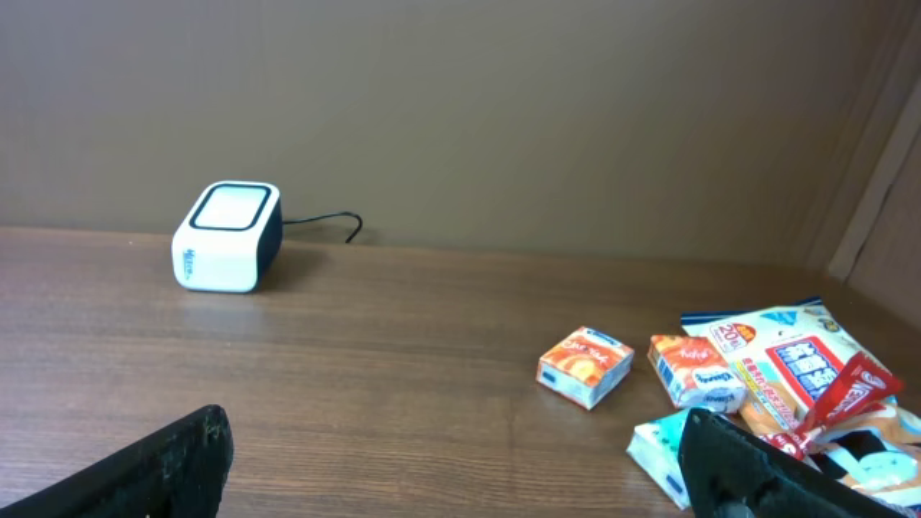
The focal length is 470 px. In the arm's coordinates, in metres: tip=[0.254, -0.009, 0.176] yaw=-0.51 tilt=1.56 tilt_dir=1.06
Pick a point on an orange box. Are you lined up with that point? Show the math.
Orange box: at (583, 367)
Going straight down, the gripper lands: below the picture
Error right in the picture ≈ 0.110 m
Error up in the picture ≈ 0.231 m
Picture right, in the arm's axes = (cos(yaw), sin(yaw)) = (cos(-0.51), sin(-0.51)) = (0.873, -0.488)
Picture up, in the arm's axes = (-sin(yaw), cos(yaw)) = (0.488, 0.873)
Move = error right × picture right + error up × picture up = 0.110 × (0.873, -0.488) + 0.231 × (0.488, 0.873) = (0.209, 0.148) m
Target = tip + move = (0.254, -0.009) + (0.209, 0.148) = (0.463, 0.139) m
Length of the move = √(0.209² + 0.148²) = 0.256 m
Lined up (within 0.02 m)? 0.256 ≥ 0.02, so no
